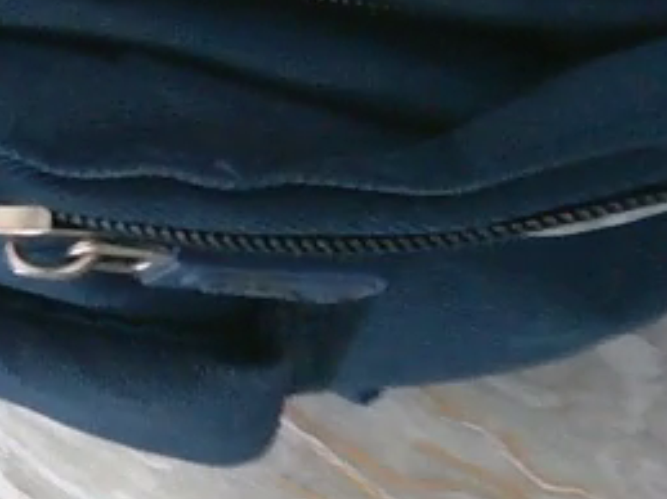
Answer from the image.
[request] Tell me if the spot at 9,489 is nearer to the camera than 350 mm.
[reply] yes
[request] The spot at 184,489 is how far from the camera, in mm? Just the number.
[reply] 195
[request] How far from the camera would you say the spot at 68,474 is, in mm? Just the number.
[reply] 200
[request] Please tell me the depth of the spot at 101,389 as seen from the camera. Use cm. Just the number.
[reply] 14.3
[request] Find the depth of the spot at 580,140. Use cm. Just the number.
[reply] 12.4
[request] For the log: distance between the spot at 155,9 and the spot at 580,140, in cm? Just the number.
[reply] 5.9
